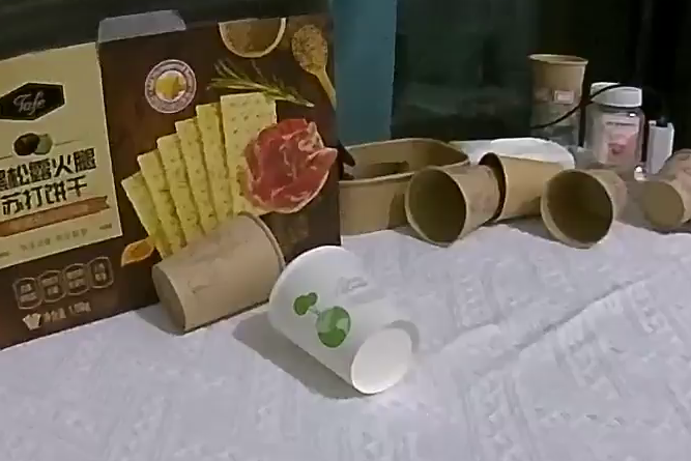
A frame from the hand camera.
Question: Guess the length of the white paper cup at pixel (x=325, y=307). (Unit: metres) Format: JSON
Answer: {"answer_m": 0.100}

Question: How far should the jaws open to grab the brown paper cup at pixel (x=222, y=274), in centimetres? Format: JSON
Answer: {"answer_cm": 6.2}

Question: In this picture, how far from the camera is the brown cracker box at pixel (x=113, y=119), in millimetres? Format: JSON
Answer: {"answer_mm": 414}

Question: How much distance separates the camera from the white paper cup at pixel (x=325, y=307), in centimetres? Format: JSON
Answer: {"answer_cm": 38.3}

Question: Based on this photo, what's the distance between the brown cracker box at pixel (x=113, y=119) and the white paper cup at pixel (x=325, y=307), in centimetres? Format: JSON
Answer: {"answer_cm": 21.5}

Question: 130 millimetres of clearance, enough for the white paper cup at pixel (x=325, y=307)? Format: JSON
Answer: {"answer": true}

